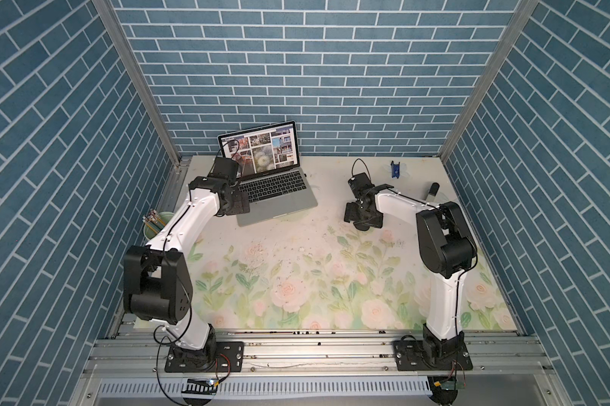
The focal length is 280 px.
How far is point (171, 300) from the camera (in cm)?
45.0
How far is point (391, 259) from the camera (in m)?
0.939
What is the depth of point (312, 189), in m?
1.122
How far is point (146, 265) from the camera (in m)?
0.489
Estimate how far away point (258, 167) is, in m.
1.133
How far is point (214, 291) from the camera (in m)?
0.866
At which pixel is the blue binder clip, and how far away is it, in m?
(395, 168), 1.174 m
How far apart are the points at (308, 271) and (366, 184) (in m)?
0.339
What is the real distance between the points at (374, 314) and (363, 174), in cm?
41.7
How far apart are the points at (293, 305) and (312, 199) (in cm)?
39.9
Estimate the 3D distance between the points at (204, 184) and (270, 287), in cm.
42.4
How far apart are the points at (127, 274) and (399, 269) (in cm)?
77.7
